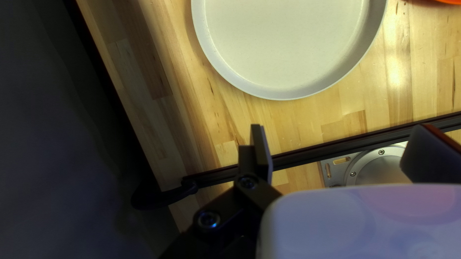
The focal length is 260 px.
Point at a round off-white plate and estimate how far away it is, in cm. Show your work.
Position in the image: (284, 46)
Edge pixels: (203, 50), (367, 50)
Apparent span = 367 - 203 = 164 px
Actual span: about 22.3 cm
Distance = focal length * actual span / apparent span = 260 * 22.3 / 164 = 35.4 cm
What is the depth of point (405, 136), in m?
0.399
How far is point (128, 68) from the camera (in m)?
0.383
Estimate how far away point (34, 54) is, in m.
0.389
